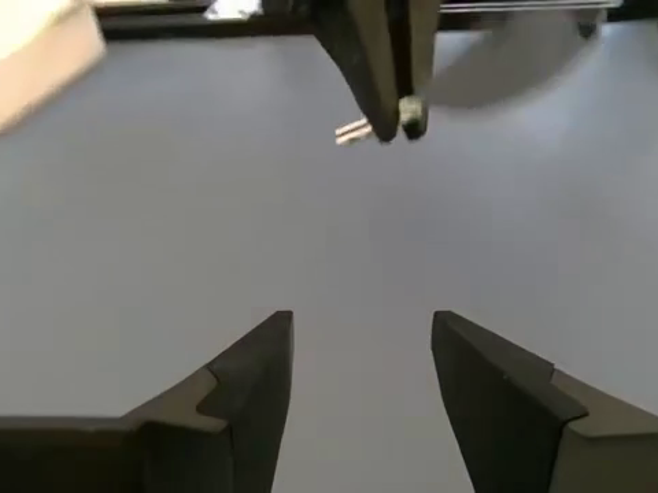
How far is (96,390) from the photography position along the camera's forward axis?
224 millimetres

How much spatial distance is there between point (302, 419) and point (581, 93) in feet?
1.07

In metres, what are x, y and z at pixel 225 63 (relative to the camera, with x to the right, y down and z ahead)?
(-0.106, -0.187, 0.452)

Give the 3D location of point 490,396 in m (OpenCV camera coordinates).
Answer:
(0.028, 0.026, 0.077)

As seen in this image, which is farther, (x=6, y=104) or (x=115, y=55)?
(x=115, y=55)

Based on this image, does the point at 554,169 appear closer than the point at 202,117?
Yes

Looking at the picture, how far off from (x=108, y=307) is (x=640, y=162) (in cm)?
35.3

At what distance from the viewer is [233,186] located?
0.32 metres

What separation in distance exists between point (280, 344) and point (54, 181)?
34.8cm

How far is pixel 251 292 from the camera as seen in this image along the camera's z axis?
258 mm

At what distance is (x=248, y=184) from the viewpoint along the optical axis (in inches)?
12.68

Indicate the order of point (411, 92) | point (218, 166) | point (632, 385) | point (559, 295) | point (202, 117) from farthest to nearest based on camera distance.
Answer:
point (202, 117) → point (218, 166) → point (559, 295) → point (632, 385) → point (411, 92)

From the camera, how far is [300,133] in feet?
1.17

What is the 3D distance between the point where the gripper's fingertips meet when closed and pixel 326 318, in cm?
13.2

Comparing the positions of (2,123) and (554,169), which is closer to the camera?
(554,169)

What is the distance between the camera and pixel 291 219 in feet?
0.96

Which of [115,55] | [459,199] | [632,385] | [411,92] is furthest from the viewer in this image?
[115,55]

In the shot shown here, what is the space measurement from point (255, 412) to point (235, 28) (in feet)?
1.66

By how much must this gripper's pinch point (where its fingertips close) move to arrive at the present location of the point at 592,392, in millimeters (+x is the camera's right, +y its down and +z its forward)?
(32, 2, -43)

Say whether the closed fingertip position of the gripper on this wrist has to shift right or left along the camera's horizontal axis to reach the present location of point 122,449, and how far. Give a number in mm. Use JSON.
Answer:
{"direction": "left", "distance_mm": 24}

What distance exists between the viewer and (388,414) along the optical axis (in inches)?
7.95

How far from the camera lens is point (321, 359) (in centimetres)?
22.4

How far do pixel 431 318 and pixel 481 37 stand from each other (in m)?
0.32

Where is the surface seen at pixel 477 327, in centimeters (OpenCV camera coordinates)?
(3.2, 1.7, 9.5)

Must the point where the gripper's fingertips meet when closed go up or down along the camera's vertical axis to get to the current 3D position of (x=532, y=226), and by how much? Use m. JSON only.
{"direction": "up", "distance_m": 0.032}

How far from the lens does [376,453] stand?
190mm

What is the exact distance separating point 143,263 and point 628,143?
1.112 ft
